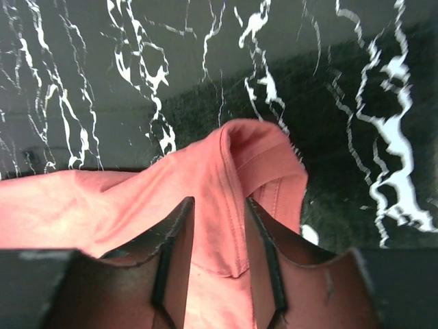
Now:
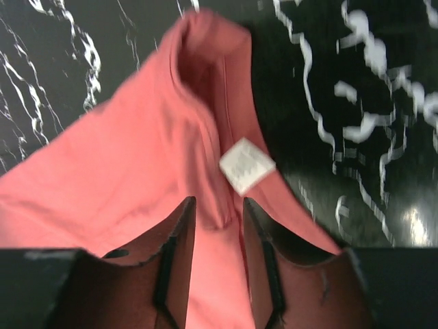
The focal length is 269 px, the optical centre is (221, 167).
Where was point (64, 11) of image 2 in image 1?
[154, 96]
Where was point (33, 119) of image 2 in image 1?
[73, 157]
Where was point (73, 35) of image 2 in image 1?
[155, 119]
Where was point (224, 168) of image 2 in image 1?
hidden
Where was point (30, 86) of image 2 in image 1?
[83, 130]
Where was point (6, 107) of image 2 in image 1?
[45, 130]
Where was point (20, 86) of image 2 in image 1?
[72, 123]
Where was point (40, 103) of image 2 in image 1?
[88, 149]
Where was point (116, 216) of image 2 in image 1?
hidden
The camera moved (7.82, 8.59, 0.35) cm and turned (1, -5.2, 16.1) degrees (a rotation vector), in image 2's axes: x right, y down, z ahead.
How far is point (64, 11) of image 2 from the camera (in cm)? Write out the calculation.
Match in image 1: (154, 96)
Lens distortion: small
With the camera's turn undone = (154, 96) rotated by (-1, 5.2, -16.1) degrees = (163, 120)
Disparity in y = 120 - 11 = 109 px
Pixels from centre = 120 - 167 = -47 px
Depth = (focal length × move down - pixels from centre × move ahead) / disparity = (269 × 8.59 - (-47) × 0.35) / 109 = (2310.71 - (-16.45)) / 109 = 2327.16 / 109 = 21.4 cm
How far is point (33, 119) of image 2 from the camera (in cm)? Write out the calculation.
Match in image 1: (73, 157)
Lens distortion: small
With the camera's turn undone = (73, 157) rotated by (-1, 5.2, -16.1) degrees = (106, 198)
Disparity in y = 198 - 119 = 79 px
Pixels from centre = 198 - 167 = 31 px
Depth = (focal length × move down - pixels from centre × move ahead) / disparity = (269 × 8.59 - 31 × 0.35) / 79 = (2310.71 - 10.85) / 79 = 2299.86 / 79 = 29.1 cm
